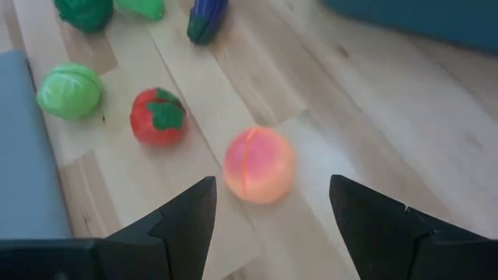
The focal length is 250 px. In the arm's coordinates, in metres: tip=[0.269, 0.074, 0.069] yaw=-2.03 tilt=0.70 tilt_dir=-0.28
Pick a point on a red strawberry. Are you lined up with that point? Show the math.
Red strawberry: pixel (158, 110)
Where the gripper would land if it went straight down: (278, 199)
Error right in the image ≈ -0.087 m
Error up in the image ≈ 0.066 m
Image right, in the arm's axes = (cos(yaw), sin(yaw)) = (cos(-2.03), sin(-2.03)) = (-0.443, -0.896)
Image up, in the arm's axes = (-sin(yaw), cos(yaw)) = (0.896, -0.443)
Move = error right × image right + error up × image up = -0.087 × (-0.443, -0.896) + 0.066 × (0.896, -0.443) = (0.098, 0.049) m
Target = tip + move = (0.269, 0.074) + (0.098, 0.049) = (0.367, 0.123) m
Length of the move = √(0.098² + 0.049²) = 0.110 m
Lined up (within 0.02 m)? 0.110 ≥ 0.02, so no
